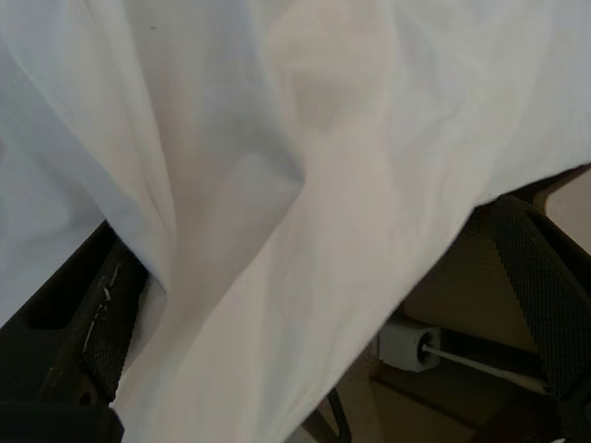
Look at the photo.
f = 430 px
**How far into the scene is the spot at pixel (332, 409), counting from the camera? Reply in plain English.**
It's 78.5 cm away.

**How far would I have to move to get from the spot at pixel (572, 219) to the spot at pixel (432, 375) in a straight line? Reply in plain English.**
55.1 cm or so.

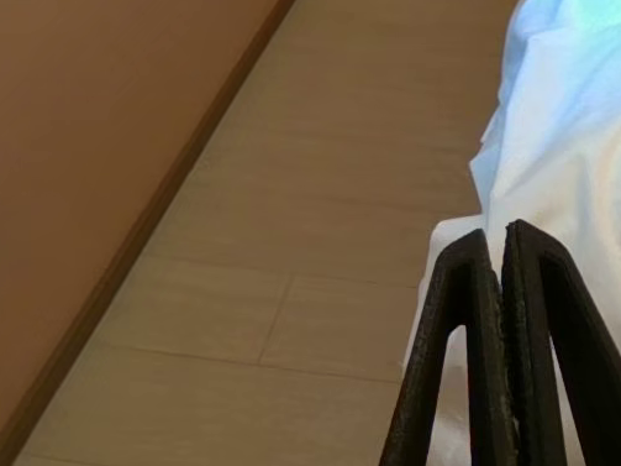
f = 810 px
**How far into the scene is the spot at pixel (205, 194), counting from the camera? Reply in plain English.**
It's 153.2 cm away.

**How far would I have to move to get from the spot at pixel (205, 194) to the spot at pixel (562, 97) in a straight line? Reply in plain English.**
98.7 cm or so.

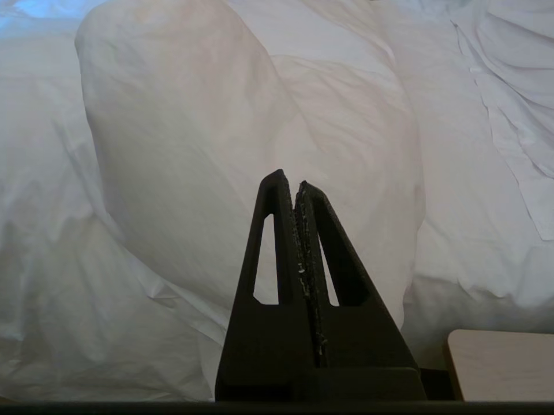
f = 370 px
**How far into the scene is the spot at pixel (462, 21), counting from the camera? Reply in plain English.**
It's 91.3 cm away.

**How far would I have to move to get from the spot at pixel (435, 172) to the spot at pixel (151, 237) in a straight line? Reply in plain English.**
39.0 cm or so.

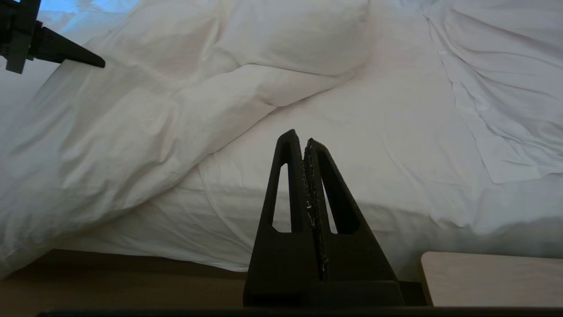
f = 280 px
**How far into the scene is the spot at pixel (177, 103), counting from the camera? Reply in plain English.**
It's 42.8 cm away.

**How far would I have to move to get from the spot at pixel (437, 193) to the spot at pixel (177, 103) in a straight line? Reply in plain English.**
42.6 cm or so.

